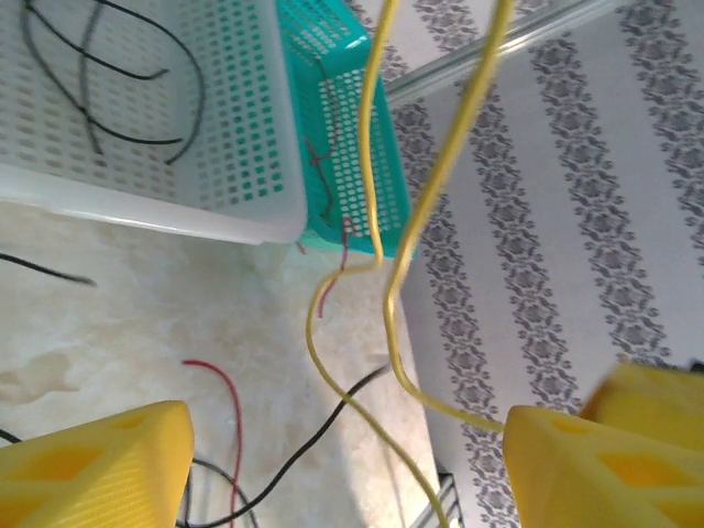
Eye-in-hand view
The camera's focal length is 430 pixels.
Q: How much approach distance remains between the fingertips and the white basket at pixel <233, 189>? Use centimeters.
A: 29.4 centimeters
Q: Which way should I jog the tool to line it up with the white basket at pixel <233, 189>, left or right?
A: Left
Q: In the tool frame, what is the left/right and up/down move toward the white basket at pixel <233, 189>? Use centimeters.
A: Left by 9.9 centimeters, down by 3.1 centimeters
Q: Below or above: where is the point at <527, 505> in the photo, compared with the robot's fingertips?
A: Below
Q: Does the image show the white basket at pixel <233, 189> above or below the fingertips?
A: Above
